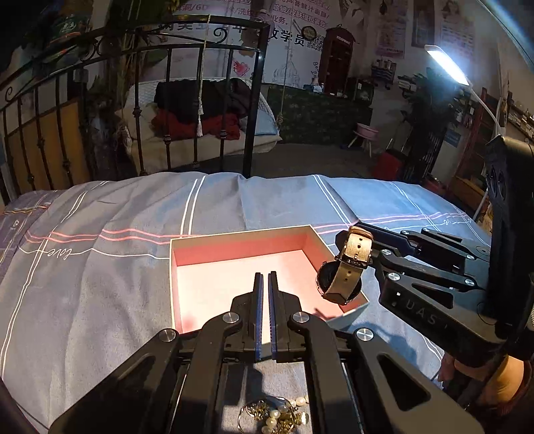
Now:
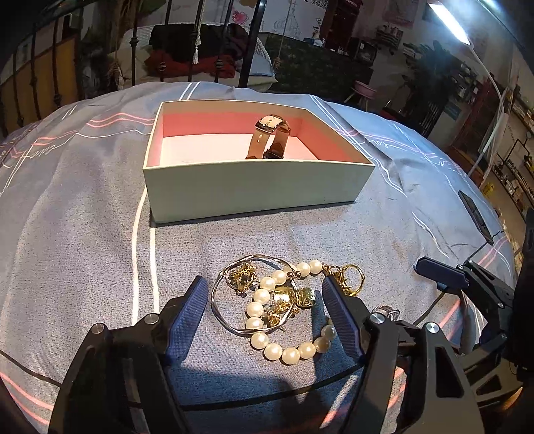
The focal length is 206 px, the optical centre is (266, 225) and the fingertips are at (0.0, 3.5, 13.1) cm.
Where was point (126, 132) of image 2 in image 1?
[141, 256]
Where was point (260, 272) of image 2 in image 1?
[270, 405]
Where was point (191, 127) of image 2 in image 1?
[202, 256]
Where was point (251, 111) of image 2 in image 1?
[257, 238]
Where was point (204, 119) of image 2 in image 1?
[214, 250]
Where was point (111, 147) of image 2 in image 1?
[131, 279]
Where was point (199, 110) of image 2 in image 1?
[208, 241]
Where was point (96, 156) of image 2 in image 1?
[119, 289]
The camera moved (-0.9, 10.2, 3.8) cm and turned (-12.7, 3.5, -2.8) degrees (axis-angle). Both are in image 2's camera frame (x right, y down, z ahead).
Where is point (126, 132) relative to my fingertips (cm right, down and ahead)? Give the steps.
Match in image 1: (141, 256)
Lens distortion: too large to triangulate
Depth by eye ≈ 20.2 cm
Right of the camera ≈ -18.3 cm
Down from the camera ≈ -12.1 cm
Offset = (right, down, depth) − fingertips = (-18.3, -12.1, 20.2) − (0.0, 3.5, 13.1) = (-18.3, -15.6, 7.1) cm
Would closing now pinch that exact spot? no
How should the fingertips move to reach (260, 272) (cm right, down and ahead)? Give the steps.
Match in image 1: (270, 405)
Lens distortion: too large to triangulate
Depth by eye ≈ 13.0 cm
Right of the camera = (x − centre x) × depth / focal length = (260 − 266) × 13.0 / 206 = -0.4 cm
Down from the camera = (y − centre y) × depth / focal length = (272 − 225) × 13.0 / 206 = 3.0 cm
Offset = (right, down, depth) − fingertips = (-0.4, 3.0, 13.0) − (0.0, 3.5, 13.1) = (-0.4, -0.5, -0.1) cm
Would closing now pinch that exact spot? yes
